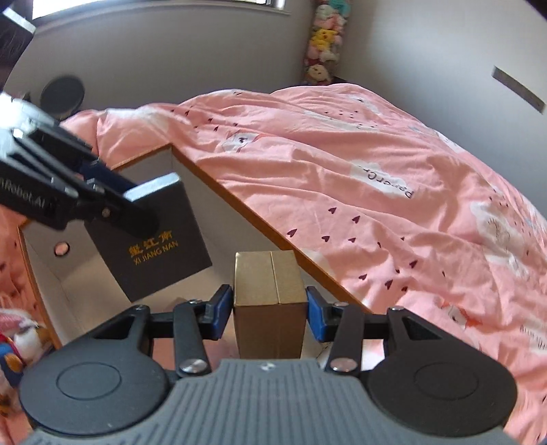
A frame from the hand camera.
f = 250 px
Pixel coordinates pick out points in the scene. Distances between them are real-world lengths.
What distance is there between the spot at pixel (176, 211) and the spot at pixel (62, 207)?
8.4 cm

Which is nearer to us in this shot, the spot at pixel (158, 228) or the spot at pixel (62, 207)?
the spot at pixel (62, 207)

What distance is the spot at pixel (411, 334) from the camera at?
7.4 cm

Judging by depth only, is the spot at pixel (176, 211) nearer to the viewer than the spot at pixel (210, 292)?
yes

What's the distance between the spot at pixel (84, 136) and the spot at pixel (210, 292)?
35.9 cm

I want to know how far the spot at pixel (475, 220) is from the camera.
44.1 cm

